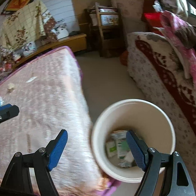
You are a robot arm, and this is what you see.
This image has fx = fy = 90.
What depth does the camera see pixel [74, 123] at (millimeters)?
Roughly 189 mm
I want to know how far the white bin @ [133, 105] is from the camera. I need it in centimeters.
Roughly 31.3 cm
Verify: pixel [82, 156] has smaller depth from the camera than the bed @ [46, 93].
Yes
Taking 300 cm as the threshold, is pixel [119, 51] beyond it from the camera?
No
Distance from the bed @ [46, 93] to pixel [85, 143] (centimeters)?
Roughly 20.0 cm
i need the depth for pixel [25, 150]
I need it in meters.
Roughly 0.145 m
